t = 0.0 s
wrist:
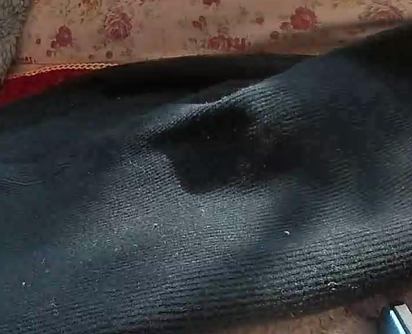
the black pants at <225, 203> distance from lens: 12.9 cm
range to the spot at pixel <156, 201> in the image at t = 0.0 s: 14.1 cm
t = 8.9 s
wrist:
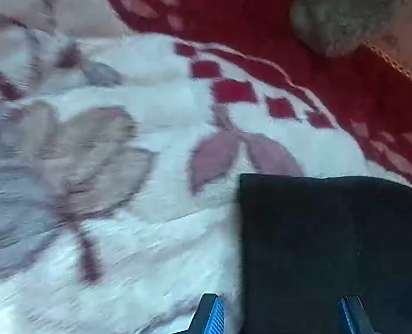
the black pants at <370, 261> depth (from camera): 15.7 cm
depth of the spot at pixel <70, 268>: 13.6 cm
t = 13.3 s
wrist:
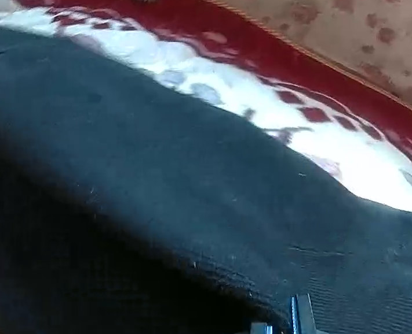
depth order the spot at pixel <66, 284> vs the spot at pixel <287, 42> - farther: the spot at pixel <287, 42>
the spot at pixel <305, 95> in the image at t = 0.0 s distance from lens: 13.7 cm
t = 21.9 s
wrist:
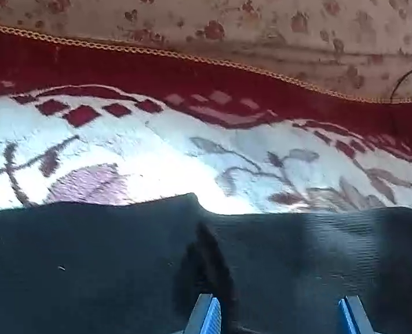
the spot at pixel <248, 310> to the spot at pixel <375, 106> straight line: 47.3 cm
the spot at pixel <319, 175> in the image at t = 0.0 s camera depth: 12.5 cm
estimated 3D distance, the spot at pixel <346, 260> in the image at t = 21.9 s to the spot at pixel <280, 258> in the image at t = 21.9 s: 4.1 cm
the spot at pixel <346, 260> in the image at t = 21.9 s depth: 17.2 cm
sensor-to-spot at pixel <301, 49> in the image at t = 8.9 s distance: 26.7 cm
